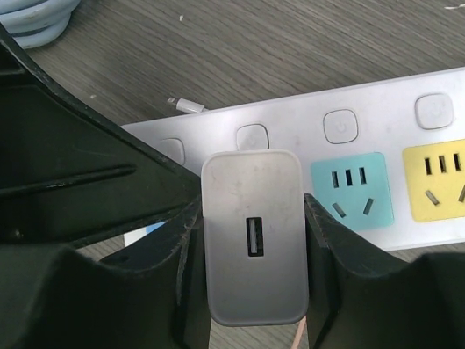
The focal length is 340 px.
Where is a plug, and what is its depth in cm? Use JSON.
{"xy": [252, 241], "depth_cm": 10.6}
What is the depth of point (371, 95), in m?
0.156
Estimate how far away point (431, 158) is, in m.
0.152
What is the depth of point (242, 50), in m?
0.199
